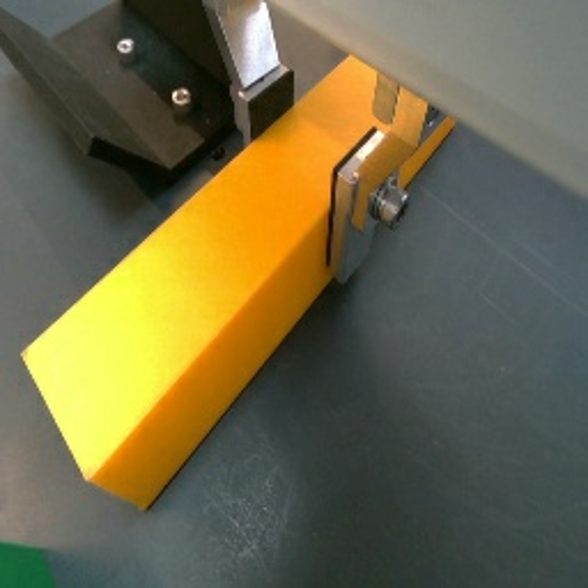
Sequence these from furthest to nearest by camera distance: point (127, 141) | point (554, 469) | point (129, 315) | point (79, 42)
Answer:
point (79, 42), point (127, 141), point (554, 469), point (129, 315)

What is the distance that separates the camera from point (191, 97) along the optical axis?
181mm

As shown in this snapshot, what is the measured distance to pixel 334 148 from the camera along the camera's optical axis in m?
0.127

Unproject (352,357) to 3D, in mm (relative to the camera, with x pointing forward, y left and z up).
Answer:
(139, -25, -18)

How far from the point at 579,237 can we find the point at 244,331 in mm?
159

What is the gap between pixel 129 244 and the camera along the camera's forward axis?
160 millimetres

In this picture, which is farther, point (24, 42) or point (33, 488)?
point (24, 42)

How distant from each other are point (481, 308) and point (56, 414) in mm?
151

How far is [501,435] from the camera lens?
4.99 inches

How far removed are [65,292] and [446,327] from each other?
15.8 centimetres

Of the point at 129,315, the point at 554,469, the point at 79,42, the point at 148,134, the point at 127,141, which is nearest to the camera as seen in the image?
the point at 129,315

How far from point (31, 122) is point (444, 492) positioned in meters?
0.238

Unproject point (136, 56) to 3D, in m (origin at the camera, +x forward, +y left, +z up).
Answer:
(0.204, 0.087, 0.102)

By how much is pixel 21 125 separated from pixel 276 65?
150 millimetres

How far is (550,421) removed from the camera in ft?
0.423

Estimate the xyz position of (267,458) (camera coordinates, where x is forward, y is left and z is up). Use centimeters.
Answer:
(12.4, 0.7, -4.3)

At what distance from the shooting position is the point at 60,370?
94 millimetres

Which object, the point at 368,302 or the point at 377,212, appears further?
the point at 368,302

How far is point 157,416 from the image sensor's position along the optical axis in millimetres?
93

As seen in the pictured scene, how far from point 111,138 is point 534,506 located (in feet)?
0.605

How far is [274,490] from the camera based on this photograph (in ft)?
0.392

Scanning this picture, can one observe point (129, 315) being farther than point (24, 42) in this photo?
No

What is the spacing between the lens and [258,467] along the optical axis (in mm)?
122
